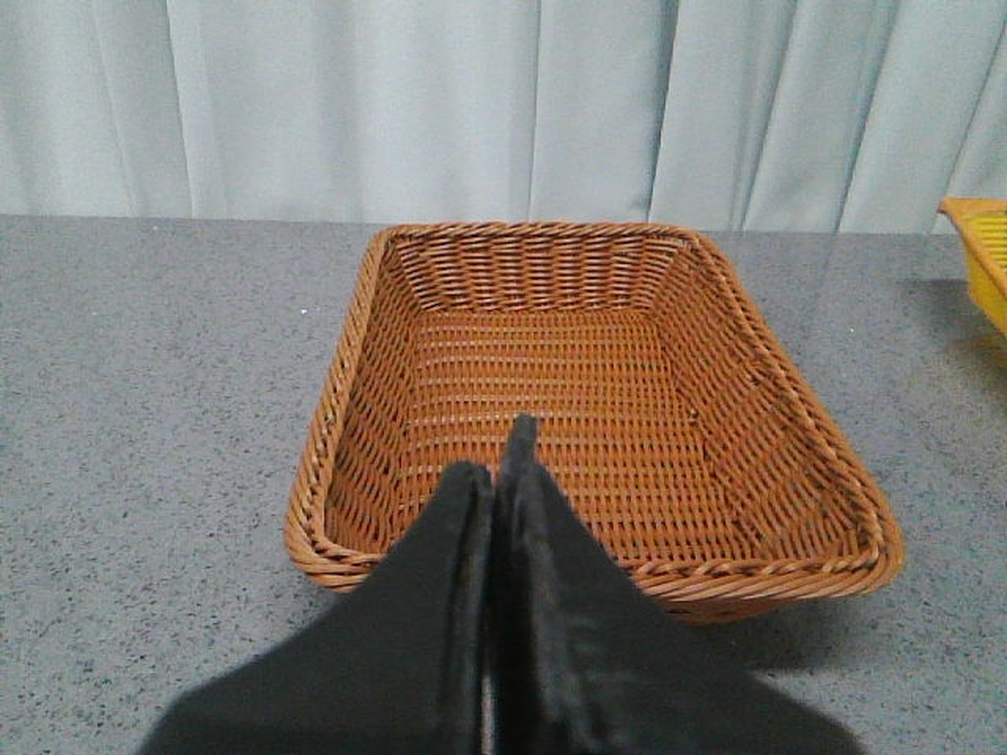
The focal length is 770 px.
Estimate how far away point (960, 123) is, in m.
0.704
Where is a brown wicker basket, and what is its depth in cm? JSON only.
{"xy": [586, 411], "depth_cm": 46.6}
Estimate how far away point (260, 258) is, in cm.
66.0
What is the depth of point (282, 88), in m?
0.669
